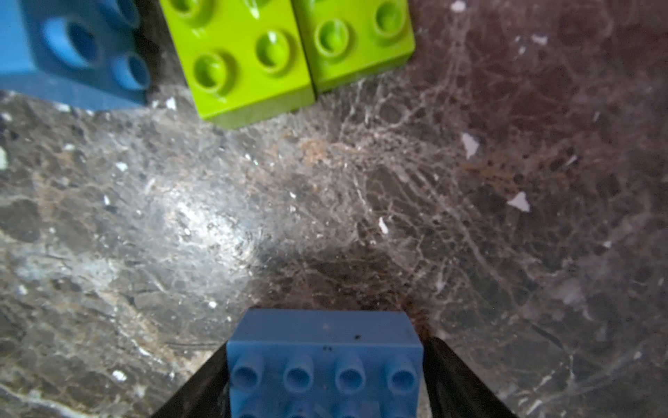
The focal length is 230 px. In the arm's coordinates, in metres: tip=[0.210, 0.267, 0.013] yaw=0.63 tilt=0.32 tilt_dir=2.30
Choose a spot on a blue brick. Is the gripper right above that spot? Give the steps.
Blue brick: pixel (314, 363)
Spot straight below the gripper: (329, 350)
Offset right in the image: about -0.004 m
Offset up in the image: about 0.010 m (measured parallel to the ground, though from here the point appears below the landing spot)
Image right, in the arm's axes = (cos(yaw), sin(yaw)) = (cos(0.63), sin(0.63)) = (0.808, 0.589)
Image up, in the arm's axes = (-sin(yaw), cos(yaw)) = (-0.589, 0.808)
Move = offset right * image right + offset up * image up = -0.004 * (0.808, 0.589) + 0.010 * (-0.589, 0.808) = (-0.009, 0.006) m
Target = tip + move = (0.210, 0.267) + (-0.009, 0.006) = (0.201, 0.273) m
Distance to move = sqrt((-0.009)^2 + 0.006^2) = 0.011 m
Lined up (within 0.02 m)? 0.011 < 0.02, so yes
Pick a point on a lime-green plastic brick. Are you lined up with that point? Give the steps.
Lime-green plastic brick: pixel (237, 42)
Spot straight below the gripper: (329, 350)
Offset right in the image: about -0.023 m
Offset up in the image: about 0.096 m
Image right, in the arm's axes = (cos(yaw), sin(yaw)) = (cos(0.63), sin(0.63)) = (0.808, 0.589)
Image up, in the arm's axes = (-sin(yaw), cos(yaw)) = (-0.589, 0.808)
Move = offset right * image right + offset up * image up = -0.023 * (0.808, 0.589) + 0.096 * (-0.589, 0.808) = (-0.075, 0.064) m
Target = tip + move = (0.210, 0.267) + (-0.075, 0.064) = (0.135, 0.331) m
Distance to move = sqrt((-0.075)^2 + 0.064^2) = 0.099 m
Lined up (within 0.02 m)? 0.099 >= 0.02, so no
